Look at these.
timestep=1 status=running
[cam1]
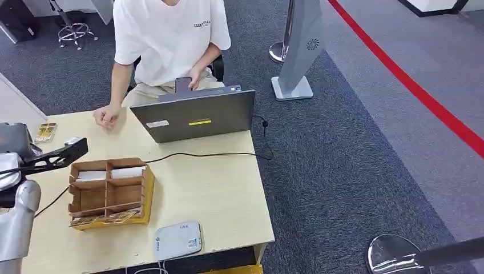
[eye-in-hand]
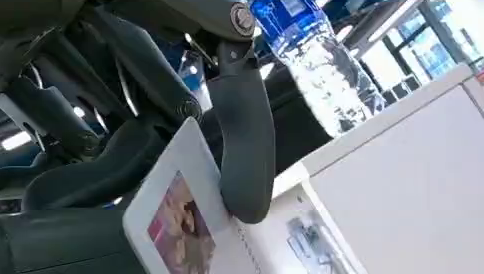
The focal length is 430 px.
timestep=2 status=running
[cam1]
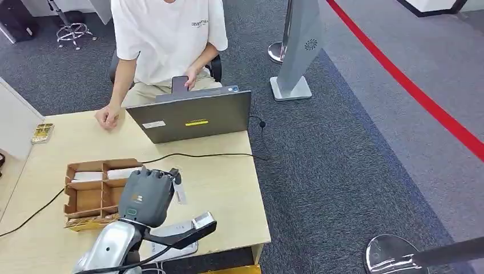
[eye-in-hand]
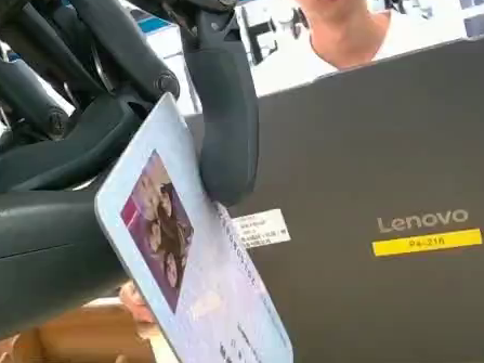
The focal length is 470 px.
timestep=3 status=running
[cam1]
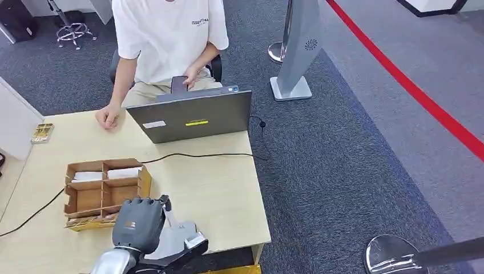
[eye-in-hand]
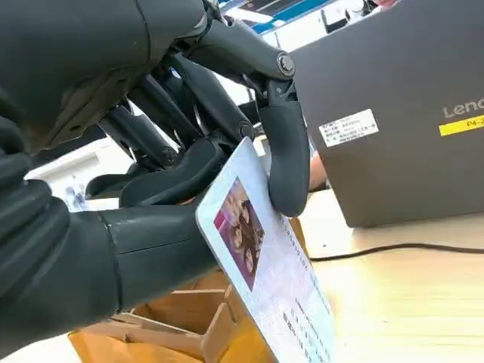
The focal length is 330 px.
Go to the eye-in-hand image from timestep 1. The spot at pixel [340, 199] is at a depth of 33.1 cm.
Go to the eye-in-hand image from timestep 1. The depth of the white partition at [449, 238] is 34.1 cm.
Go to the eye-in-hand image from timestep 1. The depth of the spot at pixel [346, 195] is 33.3 cm.
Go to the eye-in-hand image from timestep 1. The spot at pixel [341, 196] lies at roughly 33.2 cm from the camera.
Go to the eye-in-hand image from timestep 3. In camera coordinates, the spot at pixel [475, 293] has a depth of 24.0 cm.
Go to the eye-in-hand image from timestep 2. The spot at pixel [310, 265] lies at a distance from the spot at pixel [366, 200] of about 7.0 cm.
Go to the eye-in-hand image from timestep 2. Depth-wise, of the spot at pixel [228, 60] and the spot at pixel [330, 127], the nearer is the spot at pixel [228, 60].
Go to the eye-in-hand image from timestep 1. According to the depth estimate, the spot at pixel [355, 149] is 34.7 cm from the camera.
